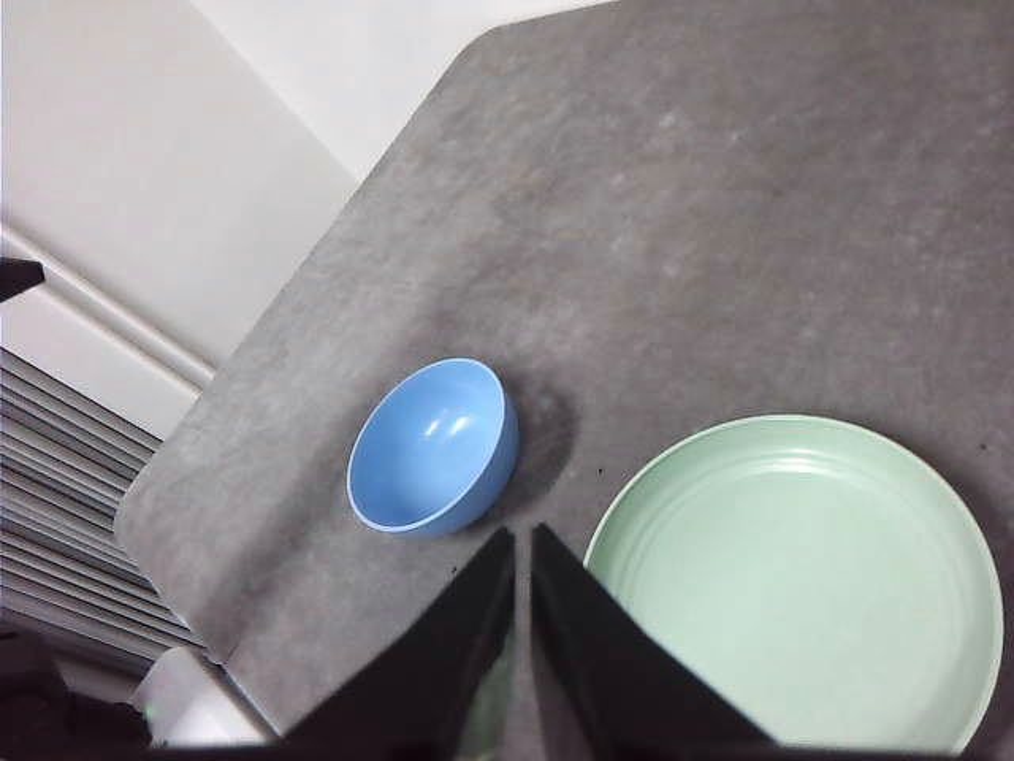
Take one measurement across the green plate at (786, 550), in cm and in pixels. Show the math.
True span ≈ 18.9 cm
Opposite edges: (667, 451), (983, 710)
Span in pixels = √((983 - 667)² + (710 - 451)²) = 409 px
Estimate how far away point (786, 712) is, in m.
0.333
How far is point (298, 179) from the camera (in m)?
1.480
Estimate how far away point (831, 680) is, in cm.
33.0
